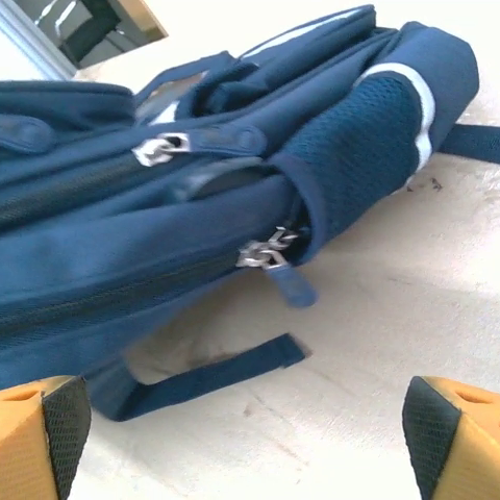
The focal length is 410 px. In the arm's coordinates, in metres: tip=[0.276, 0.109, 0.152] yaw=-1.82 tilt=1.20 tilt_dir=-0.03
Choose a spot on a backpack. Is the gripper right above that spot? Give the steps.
Backpack: at (81, 208)
Spot straight below the gripper: (395, 490)
Gap right in the picture ≈ -0.076 m
Gap up in the picture ≈ 0.091 m
Picture right, in the arm's axes = (cos(yaw), sin(yaw)) = (cos(-1.82), sin(-1.82)) = (-0.247, -0.969)
Picture up, in the arm's axes = (-sin(yaw), cos(yaw)) = (0.969, -0.247)
Move = gap right × picture right + gap up × picture up = -0.076 × (-0.247, -0.969) + 0.091 × (0.969, -0.247) = (0.107, 0.051) m
Goal = tip + move = (0.276, 0.109) + (0.107, 0.051) = (0.383, 0.160) m
Distance to move = √(0.107² + 0.051²) = 0.119 m
Lined up (within 0.02 m)? 0.119 ≥ 0.02, so no
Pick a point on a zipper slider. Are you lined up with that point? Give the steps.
Zipper slider: at (264, 255)
Spot straight below the gripper: (395, 490)
Gap right in the picture ≈ -0.021 m
Gap up in the picture ≈ 0.086 m
Picture right, in the arm's axes = (cos(yaw), sin(yaw)) = (cos(-1.82), sin(-1.82)) = (-0.247, -0.969)
Picture up, in the arm's axes = (-sin(yaw), cos(yaw)) = (0.969, -0.247)
Move = gap right × picture right + gap up × picture up = -0.021 × (-0.247, -0.969) + 0.086 × (0.969, -0.247) = (0.089, -0.001) m
Goal = tip + move = (0.276, 0.109) + (0.089, -0.001) = (0.365, 0.108) m
Distance to move = √(0.089² + (-0.001)²) = 0.089 m
Lined up (within 0.02 m)? 0.089 ≥ 0.02, so no
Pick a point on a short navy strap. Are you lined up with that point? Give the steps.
Short navy strap: at (498, 145)
Spot straight below the gripper: (395, 490)
Gap right in the picture ≈ 0.106 m
Gap up in the picture ≈ 0.176 m
Picture right, in the arm's axes = (cos(yaw), sin(yaw)) = (cos(-1.82), sin(-1.82)) = (-0.247, -0.969)
Picture up, in the arm's axes = (-sin(yaw), cos(yaw)) = (0.969, -0.247)
Move = gap right × picture right + gap up × picture up = 0.106 × (-0.247, -0.969) + 0.176 × (0.969, -0.247) = (0.144, -0.146) m
Goal = tip + move = (0.276, 0.109) + (0.144, -0.146) = (0.420, -0.037) m
Distance to move = √(0.144² + (-0.146)²) = 0.205 m
Lined up (within 0.02 m)? 0.205 ≥ 0.02, so no
